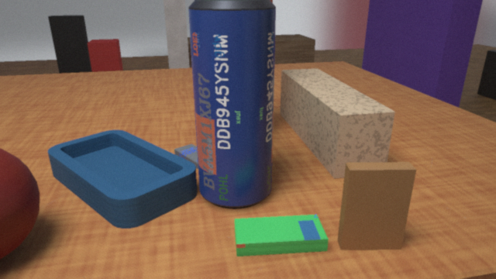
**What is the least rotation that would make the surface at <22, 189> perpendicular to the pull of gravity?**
Approximately 75 degrees.

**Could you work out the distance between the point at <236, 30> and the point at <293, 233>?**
Approximately 12 cm.

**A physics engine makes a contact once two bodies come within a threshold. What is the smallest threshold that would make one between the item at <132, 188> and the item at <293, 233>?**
Approximately 5 cm.

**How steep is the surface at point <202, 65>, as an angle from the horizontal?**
Approximately 90 degrees.

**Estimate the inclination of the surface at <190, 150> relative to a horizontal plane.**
Approximately 0 degrees.

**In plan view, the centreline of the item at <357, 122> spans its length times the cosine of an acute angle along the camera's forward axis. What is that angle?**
Approximately 10 degrees.

